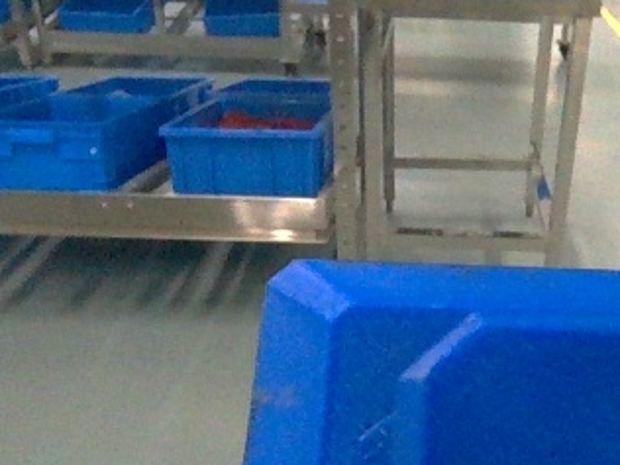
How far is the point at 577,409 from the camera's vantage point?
58mm

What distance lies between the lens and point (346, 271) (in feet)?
0.221

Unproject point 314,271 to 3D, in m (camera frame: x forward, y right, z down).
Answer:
(0.068, 0.001, 0.003)

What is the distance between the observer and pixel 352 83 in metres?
1.816

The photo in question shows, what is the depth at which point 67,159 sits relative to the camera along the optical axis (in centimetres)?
194.0

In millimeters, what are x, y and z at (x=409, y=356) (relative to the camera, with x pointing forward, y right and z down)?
(63, 8, 10)

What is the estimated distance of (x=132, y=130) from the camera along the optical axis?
80.95 inches

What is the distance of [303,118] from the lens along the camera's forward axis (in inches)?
87.62

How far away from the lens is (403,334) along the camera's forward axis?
63 millimetres

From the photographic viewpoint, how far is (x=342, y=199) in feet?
6.380

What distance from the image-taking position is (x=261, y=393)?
6.7cm
